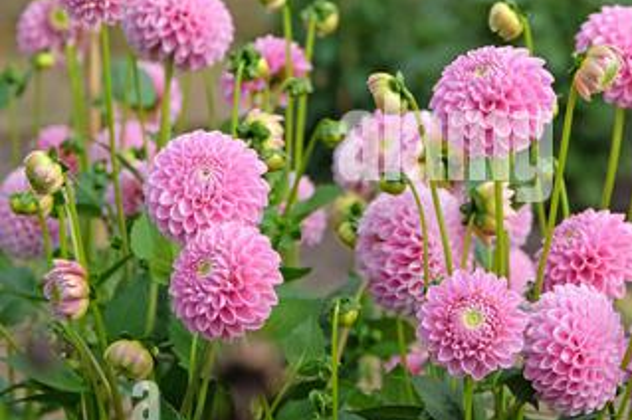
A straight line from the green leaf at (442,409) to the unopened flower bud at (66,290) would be 29 centimeters long.
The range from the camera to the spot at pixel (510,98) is 167 centimeters.
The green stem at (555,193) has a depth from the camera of 177 centimeters.
